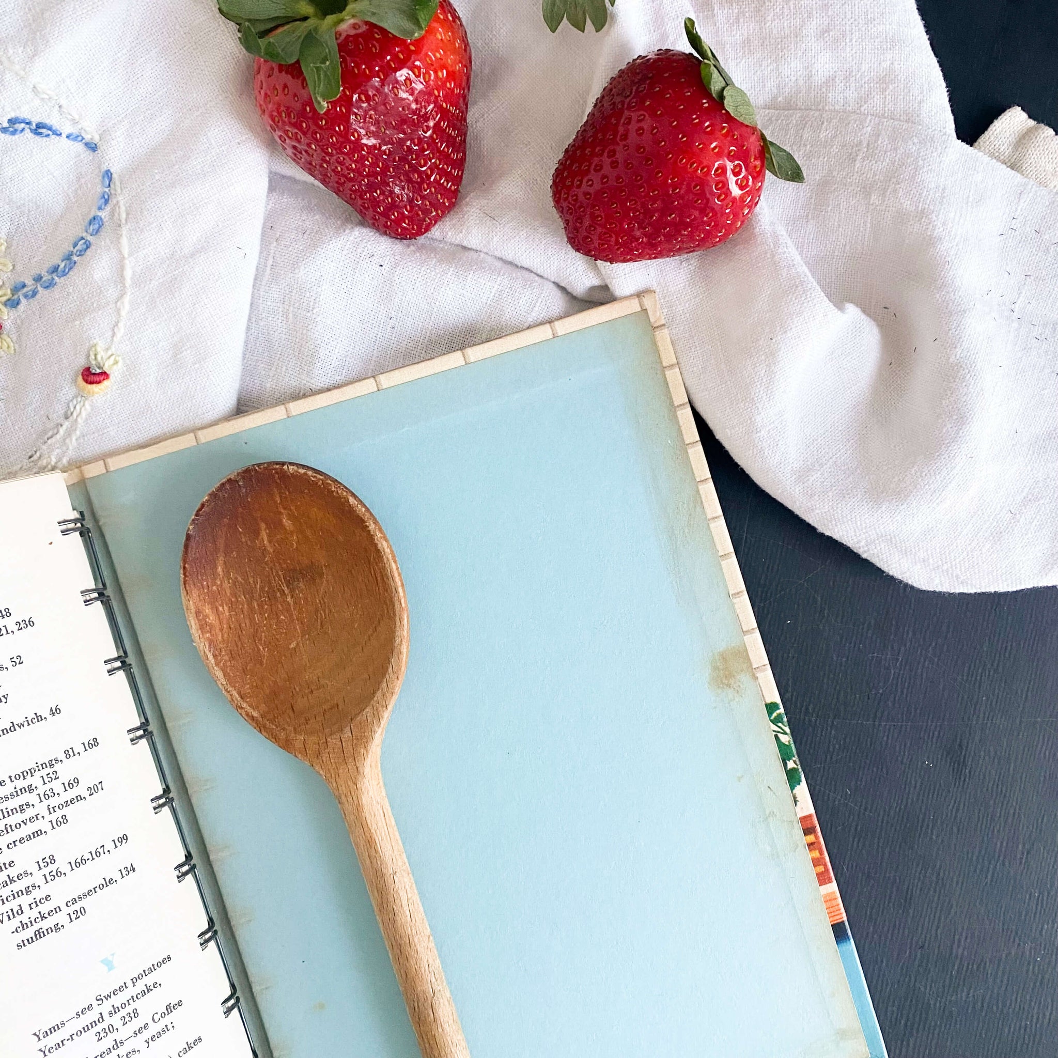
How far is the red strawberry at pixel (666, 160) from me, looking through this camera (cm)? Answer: about 30.7 cm
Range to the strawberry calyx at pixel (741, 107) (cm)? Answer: about 30.4 cm
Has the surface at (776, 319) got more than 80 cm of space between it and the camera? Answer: no
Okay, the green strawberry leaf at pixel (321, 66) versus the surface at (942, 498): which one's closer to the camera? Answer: the green strawberry leaf at pixel (321, 66)
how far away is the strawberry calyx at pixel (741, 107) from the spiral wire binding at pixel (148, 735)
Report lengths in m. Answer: about 0.215 m
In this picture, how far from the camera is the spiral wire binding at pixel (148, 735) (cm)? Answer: about 33.5 cm
